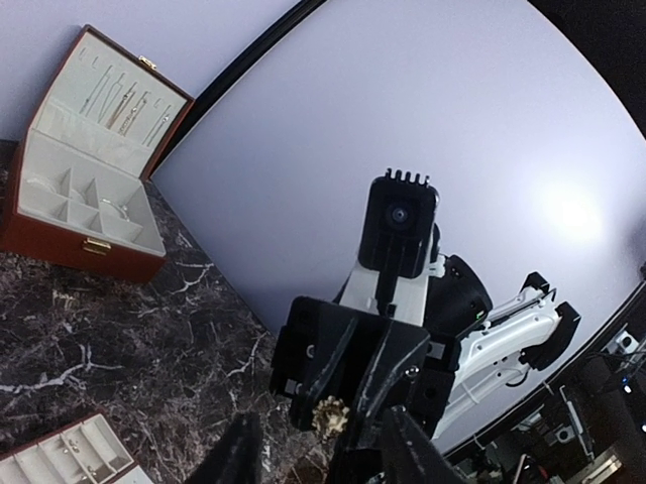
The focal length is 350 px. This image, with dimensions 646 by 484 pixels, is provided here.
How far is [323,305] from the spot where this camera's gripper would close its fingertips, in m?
0.09

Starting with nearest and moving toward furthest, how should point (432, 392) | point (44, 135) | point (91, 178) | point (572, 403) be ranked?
point (432, 392) < point (44, 135) < point (91, 178) < point (572, 403)

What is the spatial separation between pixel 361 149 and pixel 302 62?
24.8cm

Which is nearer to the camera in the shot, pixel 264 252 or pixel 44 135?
pixel 44 135

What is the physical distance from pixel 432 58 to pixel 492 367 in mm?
607

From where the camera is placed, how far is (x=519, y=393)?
0.64m

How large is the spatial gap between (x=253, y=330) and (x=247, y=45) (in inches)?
24.31

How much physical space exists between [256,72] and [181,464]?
0.76 m

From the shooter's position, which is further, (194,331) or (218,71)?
(218,71)

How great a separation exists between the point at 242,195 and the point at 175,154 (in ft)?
0.71

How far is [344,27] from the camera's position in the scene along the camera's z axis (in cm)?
67.5

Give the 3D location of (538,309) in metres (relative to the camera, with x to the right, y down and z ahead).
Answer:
(0.271, 0.080, 0.355)

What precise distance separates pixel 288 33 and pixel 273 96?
0.539ft

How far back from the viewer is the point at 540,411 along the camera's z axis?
23.98 inches

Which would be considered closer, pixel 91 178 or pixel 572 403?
pixel 91 178

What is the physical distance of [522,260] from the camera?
622mm

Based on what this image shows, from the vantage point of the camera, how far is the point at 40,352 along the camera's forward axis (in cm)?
25.5

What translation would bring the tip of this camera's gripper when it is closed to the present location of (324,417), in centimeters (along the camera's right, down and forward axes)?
(0.1, 0.3, 1.2)

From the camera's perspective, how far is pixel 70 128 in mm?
406

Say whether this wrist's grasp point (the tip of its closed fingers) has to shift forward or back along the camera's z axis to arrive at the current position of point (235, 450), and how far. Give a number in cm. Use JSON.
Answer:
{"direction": "back", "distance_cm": 2.2}

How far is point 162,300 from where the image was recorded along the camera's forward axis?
47.6 centimetres

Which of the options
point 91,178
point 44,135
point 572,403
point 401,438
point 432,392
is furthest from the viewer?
point 572,403

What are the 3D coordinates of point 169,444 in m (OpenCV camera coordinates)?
(-0.157, 0.216, 0.307)

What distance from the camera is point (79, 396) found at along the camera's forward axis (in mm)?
260

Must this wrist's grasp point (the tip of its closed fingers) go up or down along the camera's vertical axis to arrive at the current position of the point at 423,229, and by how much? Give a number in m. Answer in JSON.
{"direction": "up", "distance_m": 0.061}

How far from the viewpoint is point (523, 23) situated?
0.58m

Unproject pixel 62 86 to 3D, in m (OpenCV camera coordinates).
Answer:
(-0.357, -0.222, 0.363)
